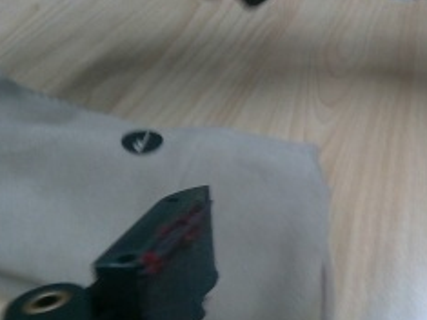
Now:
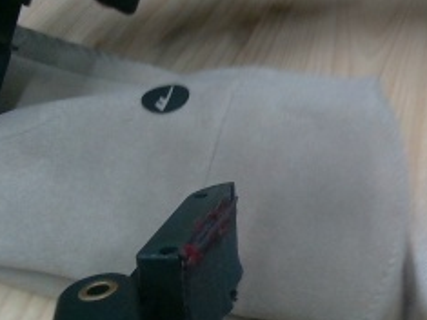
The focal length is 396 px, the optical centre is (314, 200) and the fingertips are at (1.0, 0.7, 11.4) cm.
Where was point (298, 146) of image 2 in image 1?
[246, 193]
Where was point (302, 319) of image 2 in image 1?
out of view
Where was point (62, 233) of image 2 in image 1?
[42, 244]
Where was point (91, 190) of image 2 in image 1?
[72, 211]
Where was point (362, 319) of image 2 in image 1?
out of view
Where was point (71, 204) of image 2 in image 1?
[52, 220]
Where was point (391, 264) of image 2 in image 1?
[308, 290]
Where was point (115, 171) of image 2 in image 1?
[94, 198]
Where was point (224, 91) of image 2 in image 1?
[191, 142]
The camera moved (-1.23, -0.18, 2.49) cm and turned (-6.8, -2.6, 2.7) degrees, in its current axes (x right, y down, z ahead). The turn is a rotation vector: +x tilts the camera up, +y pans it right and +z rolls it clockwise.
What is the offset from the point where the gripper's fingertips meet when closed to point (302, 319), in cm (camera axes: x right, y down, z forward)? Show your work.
Match in image 1: out of view, so can't triangulate
Depth ≈ 9.8 cm
Right of the camera = (x − centre x) × depth / focal length = (302 − 314) × 9.8 / 396 = -0.3 cm
Down from the camera = (y − centre y) × depth / focal length = (319 − 200) × 9.8 / 396 = 2.9 cm
From the fingertips = (right, down, depth) − fingertips = (-0.3, 2.9, 9.8) − (1.0, 0.7, 11.4) = (-1.3, 2.2, -1.6) cm
Is that point where the fingertips would close? maybe
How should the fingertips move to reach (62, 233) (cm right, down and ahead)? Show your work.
Match in image 1: (42, 244)
Lens distortion: too large to triangulate
Depth ≈ 10.8 cm
Right of the camera = (x − centre x) × depth / focal length = (62 − 314) × 10.8 / 396 = -6.9 cm
Down from the camera = (y − centre y) × depth / focal length = (233 − 200) × 10.8 / 396 = 0.9 cm
From the fingertips = (right, down, depth) − fingertips = (-6.9, 0.9, 10.8) − (1.0, 0.7, 11.4) = (-7.9, 0.2, -0.6) cm
Is that point where the fingertips would close? no
